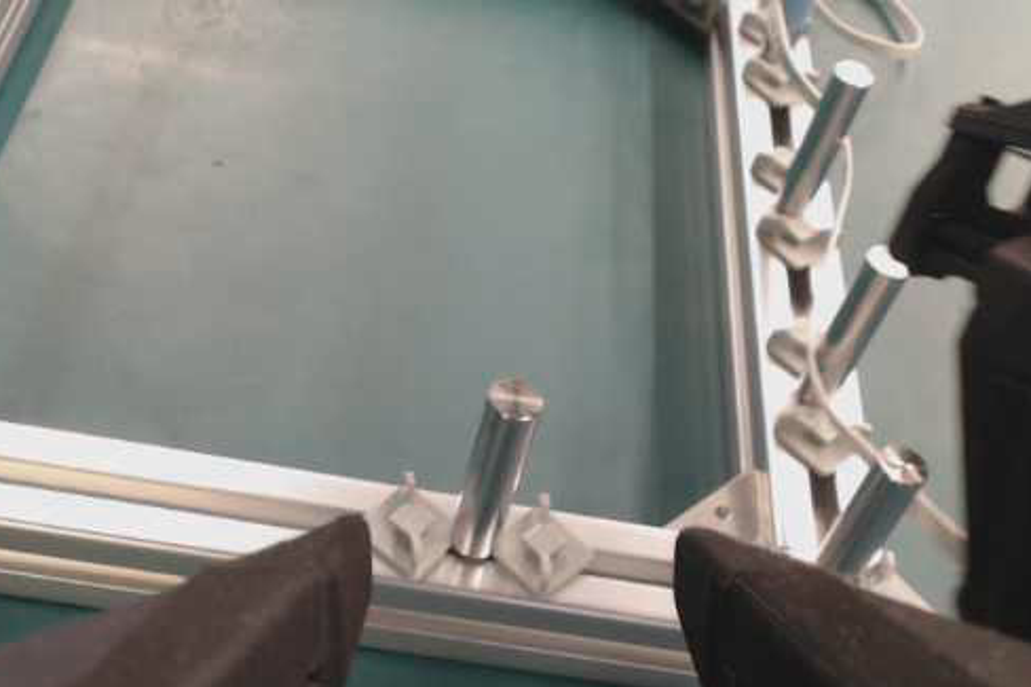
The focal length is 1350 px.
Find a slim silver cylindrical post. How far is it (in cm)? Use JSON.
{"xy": [512, 406], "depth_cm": 28.4}
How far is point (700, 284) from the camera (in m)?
0.448
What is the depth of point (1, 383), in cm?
36.2
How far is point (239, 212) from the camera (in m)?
0.424
